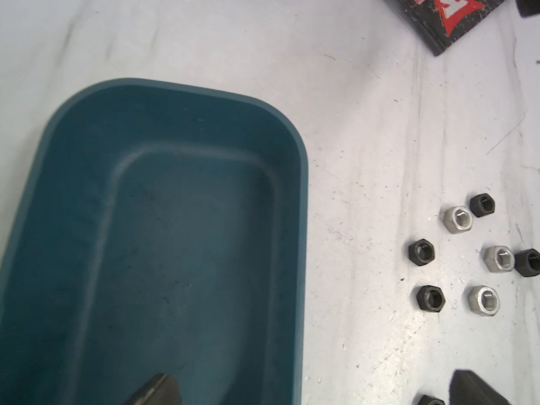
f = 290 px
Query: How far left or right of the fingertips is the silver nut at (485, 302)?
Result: 168 millimeters to the right
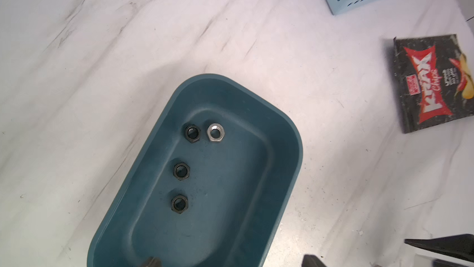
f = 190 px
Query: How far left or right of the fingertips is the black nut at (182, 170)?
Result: 58 millimeters to the left
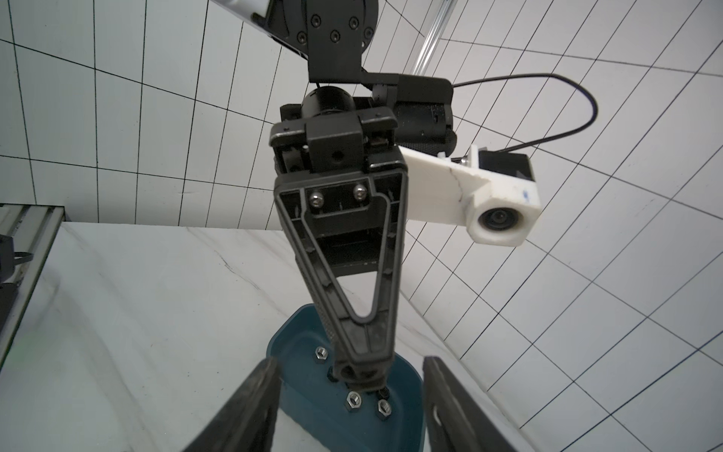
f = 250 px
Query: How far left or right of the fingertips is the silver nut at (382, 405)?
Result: 49 millimeters to the right
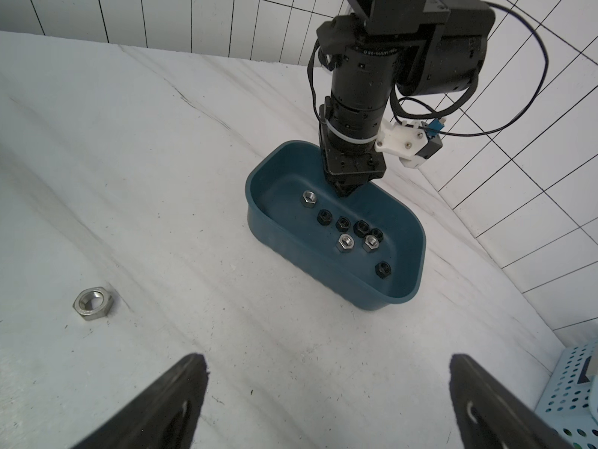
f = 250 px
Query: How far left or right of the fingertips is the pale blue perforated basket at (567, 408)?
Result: 300 millimeters to the right
